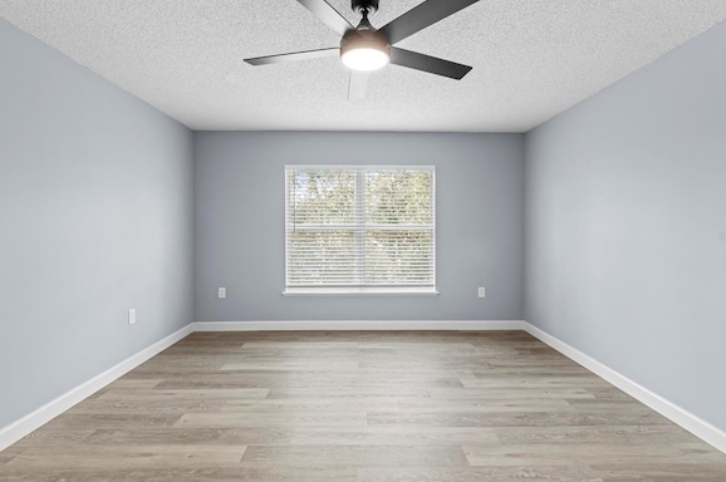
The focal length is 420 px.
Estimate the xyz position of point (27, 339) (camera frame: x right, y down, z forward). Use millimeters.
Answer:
(-2000, 586, 2518)

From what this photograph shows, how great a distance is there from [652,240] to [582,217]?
3.08ft

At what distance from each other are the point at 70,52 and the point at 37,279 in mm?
1512

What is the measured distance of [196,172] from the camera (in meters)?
4.99

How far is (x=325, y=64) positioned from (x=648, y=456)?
3085 mm

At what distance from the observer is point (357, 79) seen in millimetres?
2569

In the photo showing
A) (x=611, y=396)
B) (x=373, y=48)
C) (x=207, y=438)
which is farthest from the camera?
(x=611, y=396)

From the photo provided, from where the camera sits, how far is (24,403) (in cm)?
250

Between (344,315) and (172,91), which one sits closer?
(172,91)

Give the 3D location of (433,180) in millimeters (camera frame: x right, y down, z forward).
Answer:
(851, -732, 5054)

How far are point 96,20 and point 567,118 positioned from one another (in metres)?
3.87

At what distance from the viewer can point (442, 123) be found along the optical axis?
459cm

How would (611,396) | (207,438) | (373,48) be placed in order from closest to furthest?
(373,48)
(207,438)
(611,396)

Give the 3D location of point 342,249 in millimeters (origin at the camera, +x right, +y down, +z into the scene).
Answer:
(-247, 95, 5075)

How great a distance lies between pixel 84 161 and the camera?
3.04 m

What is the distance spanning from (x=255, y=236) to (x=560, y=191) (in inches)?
133

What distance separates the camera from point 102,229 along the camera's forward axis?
3.27 metres

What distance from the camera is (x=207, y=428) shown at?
2.57 meters

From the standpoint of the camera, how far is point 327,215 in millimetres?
5055

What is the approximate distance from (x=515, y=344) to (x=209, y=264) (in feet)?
11.7

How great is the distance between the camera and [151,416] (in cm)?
275

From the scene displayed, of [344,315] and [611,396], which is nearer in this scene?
[611,396]

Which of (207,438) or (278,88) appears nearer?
(207,438)
